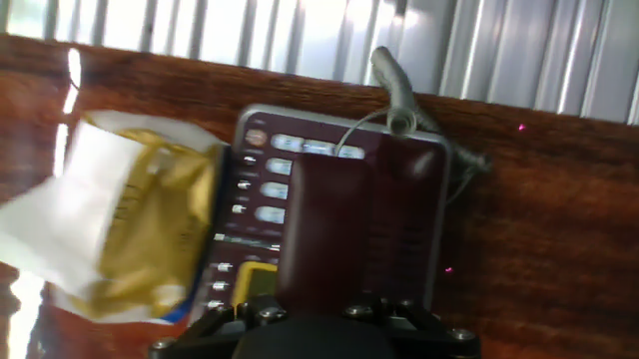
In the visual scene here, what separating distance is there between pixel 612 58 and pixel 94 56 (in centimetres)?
41.9

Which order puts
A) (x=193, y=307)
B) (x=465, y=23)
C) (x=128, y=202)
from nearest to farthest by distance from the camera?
1. (x=128, y=202)
2. (x=193, y=307)
3. (x=465, y=23)

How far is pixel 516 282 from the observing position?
0.373m

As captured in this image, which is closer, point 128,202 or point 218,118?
point 128,202

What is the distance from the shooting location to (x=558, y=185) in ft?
1.209

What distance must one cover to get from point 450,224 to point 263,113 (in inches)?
6.96

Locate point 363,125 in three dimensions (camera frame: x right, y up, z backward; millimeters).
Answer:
(31, 38, -341)

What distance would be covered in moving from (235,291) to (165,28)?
218mm

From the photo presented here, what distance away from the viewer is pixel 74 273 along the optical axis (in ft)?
0.942

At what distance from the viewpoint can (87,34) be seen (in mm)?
369

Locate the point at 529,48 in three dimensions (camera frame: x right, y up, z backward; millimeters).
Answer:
(167, 102, -365)

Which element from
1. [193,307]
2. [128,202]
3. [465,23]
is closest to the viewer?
[128,202]

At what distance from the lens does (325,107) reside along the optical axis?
367mm

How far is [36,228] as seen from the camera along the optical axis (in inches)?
12.22

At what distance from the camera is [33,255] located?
29.5cm

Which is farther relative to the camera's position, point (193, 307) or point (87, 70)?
point (87, 70)

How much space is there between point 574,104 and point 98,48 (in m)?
0.388

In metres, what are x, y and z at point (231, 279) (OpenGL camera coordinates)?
(-0.066, -0.075, -0.326)

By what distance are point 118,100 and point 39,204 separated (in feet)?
0.331

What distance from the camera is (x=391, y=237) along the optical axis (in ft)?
1.088

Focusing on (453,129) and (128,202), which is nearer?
(128,202)

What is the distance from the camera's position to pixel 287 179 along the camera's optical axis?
0.336 m

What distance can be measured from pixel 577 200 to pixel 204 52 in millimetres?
327
